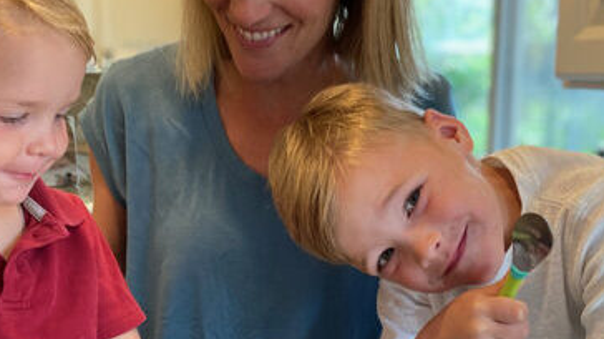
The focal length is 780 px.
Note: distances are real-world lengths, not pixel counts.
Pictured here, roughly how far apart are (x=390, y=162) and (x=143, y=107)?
0.41m

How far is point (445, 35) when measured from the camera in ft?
8.83

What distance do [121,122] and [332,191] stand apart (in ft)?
1.34

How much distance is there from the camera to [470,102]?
2.62 meters

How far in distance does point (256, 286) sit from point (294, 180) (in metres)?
0.27

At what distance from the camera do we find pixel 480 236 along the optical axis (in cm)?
75

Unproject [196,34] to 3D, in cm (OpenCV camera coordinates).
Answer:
(-14, -17, 102)

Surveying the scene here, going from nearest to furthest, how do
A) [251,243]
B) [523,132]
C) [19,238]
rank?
[19,238]
[251,243]
[523,132]

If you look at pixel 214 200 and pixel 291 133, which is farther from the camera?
pixel 214 200

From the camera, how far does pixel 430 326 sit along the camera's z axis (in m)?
0.74

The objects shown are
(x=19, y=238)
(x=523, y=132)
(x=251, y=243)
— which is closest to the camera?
(x=19, y=238)

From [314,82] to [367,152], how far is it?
31 cm

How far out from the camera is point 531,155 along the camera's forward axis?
32.8 inches

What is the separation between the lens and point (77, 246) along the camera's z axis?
29.0 inches

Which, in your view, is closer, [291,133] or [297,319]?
[291,133]

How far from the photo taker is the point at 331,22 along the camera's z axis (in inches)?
39.2

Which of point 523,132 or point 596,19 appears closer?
point 596,19

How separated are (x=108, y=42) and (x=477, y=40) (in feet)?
4.24

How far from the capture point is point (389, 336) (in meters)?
0.85

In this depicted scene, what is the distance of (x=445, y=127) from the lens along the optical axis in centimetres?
81

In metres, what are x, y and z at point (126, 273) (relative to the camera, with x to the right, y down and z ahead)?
(-0.24, 0.14, 1.03)

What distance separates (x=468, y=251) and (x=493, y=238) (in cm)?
3

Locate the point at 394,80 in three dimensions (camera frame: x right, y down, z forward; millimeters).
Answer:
(114, -109, 979)
